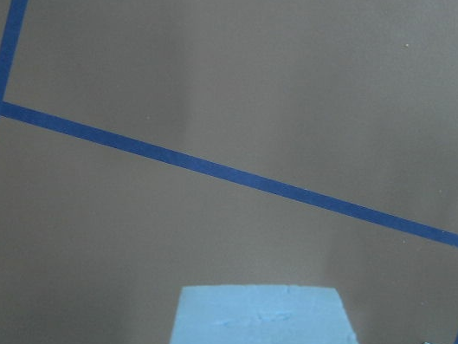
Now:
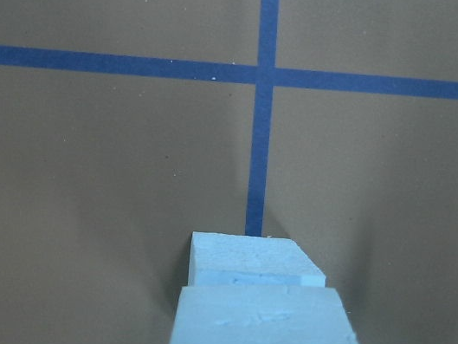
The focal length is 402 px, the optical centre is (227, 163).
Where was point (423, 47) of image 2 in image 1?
out of view
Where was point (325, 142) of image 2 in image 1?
out of view
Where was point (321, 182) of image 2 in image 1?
out of view
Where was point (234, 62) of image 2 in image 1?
out of view
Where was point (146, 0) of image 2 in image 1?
[440, 191]
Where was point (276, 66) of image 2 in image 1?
out of view
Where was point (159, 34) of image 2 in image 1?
[441, 213]
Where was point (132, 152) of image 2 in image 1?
[400, 284]
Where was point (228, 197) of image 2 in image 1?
[449, 324]
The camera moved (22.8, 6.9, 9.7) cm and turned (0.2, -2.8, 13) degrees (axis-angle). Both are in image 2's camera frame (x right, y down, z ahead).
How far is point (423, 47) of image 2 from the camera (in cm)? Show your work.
In image 1: out of view, so can't triangulate
Estimated depth ≈ 23.0 cm
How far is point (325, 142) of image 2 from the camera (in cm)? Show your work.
In image 1: out of view, so can't triangulate
Estimated depth ≈ 23.1 cm
